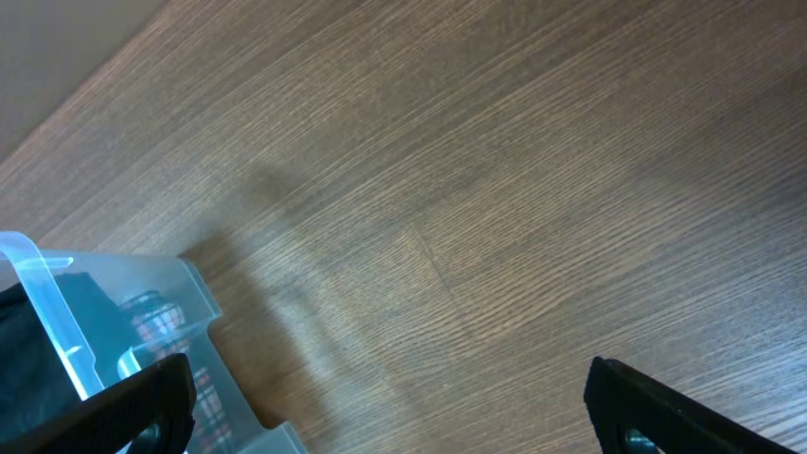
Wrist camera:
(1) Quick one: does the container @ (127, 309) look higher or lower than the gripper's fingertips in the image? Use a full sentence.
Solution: In the image, the container @ (127, 309) appears higher than the gripper's fingertips.
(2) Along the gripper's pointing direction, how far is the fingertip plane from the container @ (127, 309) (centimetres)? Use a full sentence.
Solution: The forward offset of the container @ (127, 309) from the gripper's fingertips along the approach axis is 16.7 cm.
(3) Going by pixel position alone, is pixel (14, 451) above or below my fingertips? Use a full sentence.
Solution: Pixel (14, 451) appears below the fingertips in the photo.
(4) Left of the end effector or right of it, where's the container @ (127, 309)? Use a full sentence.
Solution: Relative to the gripper, the container @ (127, 309) is on the left.
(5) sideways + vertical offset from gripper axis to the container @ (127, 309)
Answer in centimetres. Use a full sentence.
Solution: Move the gripper 19.6 cm to the left and 10.5 cm down.
